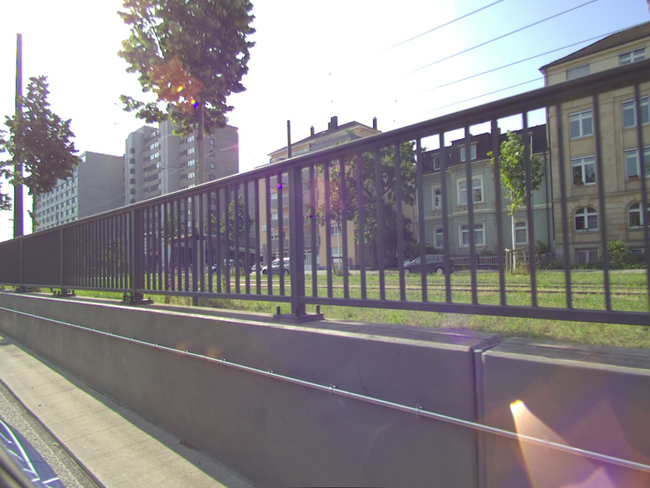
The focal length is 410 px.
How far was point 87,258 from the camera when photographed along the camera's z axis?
17.1 ft

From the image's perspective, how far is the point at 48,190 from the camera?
13.7m

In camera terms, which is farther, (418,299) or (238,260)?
(418,299)

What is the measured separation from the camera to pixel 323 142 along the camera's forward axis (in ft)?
7.29

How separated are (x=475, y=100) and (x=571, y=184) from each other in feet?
1.75

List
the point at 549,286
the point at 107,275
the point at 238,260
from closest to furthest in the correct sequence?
the point at 238,260
the point at 107,275
the point at 549,286

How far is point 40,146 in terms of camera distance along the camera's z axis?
13588 mm

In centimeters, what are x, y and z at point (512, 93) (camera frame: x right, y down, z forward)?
(77, -60, 164)

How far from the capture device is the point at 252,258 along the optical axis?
2806 mm

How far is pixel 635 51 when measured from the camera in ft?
4.48

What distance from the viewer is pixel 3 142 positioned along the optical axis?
12475mm

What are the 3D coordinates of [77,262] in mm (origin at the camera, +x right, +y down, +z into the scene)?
(-3246, 238, 5468)

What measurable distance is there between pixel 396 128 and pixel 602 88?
0.85 meters

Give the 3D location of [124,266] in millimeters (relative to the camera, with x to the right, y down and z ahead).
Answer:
(-2129, 232, 4402)

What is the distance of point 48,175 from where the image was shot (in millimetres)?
13122

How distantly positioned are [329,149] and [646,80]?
140 centimetres

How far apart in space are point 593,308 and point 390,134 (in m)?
4.10

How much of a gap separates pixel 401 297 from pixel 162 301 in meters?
4.46

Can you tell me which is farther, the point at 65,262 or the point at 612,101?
the point at 65,262

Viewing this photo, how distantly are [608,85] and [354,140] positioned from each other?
1.10 meters

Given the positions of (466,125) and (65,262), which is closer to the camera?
(466,125)

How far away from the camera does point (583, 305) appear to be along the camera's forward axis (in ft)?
16.1

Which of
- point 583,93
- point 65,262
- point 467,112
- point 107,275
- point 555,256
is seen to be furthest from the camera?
point 555,256
